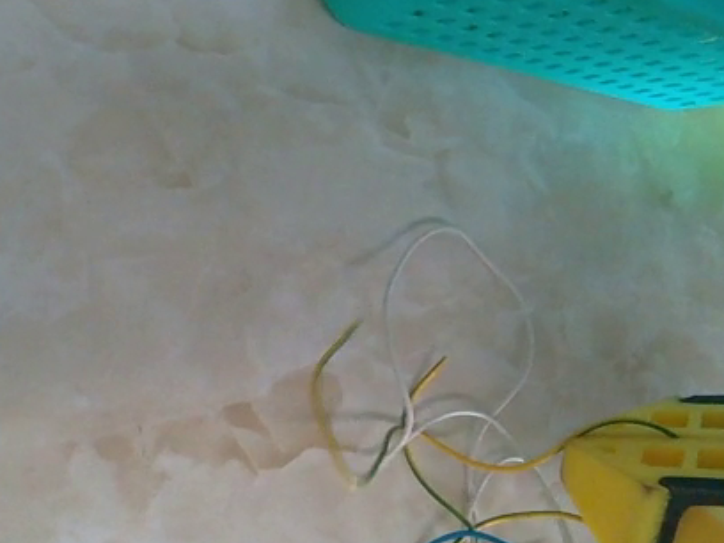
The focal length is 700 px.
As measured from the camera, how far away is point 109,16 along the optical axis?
197 millimetres

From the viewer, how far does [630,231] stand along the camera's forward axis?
0.31 m

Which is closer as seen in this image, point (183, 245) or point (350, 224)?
point (183, 245)

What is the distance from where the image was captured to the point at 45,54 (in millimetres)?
184

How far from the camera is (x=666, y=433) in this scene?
198 mm

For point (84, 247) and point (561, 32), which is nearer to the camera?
point (84, 247)

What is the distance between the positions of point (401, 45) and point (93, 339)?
153mm

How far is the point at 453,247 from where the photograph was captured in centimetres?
25.3

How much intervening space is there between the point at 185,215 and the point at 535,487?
0.16 m

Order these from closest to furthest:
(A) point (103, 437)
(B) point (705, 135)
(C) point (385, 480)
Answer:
(A) point (103, 437)
(C) point (385, 480)
(B) point (705, 135)

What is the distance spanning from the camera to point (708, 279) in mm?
339

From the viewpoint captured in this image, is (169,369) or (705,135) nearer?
(169,369)

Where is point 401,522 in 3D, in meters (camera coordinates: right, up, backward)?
(0.012, -0.079, -0.220)

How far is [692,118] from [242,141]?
0.820 feet

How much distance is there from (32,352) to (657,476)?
0.523ft

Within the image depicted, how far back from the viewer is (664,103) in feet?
1.04

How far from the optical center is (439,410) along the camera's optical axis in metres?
0.24

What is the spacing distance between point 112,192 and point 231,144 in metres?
0.04

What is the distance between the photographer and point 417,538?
222mm

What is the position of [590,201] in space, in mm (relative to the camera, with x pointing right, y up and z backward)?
(95, 29, -301)

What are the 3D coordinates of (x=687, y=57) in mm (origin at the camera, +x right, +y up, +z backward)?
(112, 74, -248)

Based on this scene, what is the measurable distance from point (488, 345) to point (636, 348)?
0.08 meters

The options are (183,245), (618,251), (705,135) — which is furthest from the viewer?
(705,135)
